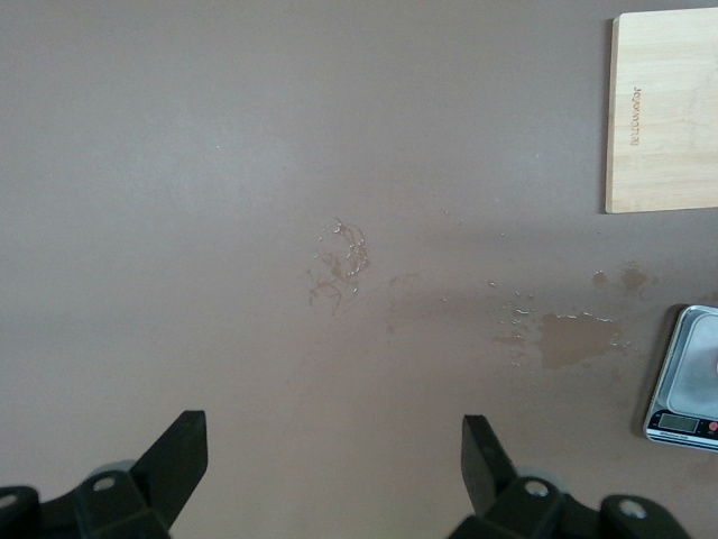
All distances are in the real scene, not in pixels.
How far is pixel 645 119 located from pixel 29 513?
2.225 feet

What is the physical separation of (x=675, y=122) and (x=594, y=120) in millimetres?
102

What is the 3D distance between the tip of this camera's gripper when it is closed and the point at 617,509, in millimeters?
96

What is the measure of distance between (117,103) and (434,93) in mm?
402

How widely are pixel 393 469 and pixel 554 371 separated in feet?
0.899

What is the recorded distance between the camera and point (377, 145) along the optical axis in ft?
1.835

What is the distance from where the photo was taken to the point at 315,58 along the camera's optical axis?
1.774 ft

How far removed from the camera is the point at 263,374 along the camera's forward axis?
2.000 ft

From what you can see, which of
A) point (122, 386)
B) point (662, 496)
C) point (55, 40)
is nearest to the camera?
point (55, 40)

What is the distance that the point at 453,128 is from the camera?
1.828 ft

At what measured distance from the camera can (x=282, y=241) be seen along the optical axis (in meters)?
0.579

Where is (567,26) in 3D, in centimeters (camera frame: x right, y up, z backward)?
(25.6, 31.0, -53.9)

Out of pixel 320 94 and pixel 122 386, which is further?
pixel 122 386

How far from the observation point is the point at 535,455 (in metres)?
0.637

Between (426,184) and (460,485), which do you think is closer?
(426,184)

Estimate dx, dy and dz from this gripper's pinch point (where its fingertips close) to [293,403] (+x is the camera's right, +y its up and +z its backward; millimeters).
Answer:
(-88, -122, -454)

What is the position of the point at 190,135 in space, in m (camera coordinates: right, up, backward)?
(-0.220, 0.178, -0.553)

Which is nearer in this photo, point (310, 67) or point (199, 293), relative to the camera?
point (310, 67)

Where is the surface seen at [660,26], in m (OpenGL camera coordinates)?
(0.368, 0.306, -0.534)

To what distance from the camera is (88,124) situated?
0.549 m

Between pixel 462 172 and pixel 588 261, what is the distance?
212 mm

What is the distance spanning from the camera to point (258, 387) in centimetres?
61.3

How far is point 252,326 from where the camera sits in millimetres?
598

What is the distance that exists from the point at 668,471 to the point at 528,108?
56.9cm

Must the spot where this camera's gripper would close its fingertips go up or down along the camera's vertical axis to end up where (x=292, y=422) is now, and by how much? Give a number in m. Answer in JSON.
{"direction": "down", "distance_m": 0.151}

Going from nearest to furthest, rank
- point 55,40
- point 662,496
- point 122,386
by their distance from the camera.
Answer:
point 55,40 → point 122,386 → point 662,496

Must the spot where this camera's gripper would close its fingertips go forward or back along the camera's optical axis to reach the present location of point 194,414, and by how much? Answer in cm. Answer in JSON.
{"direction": "back", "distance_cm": 2.1}
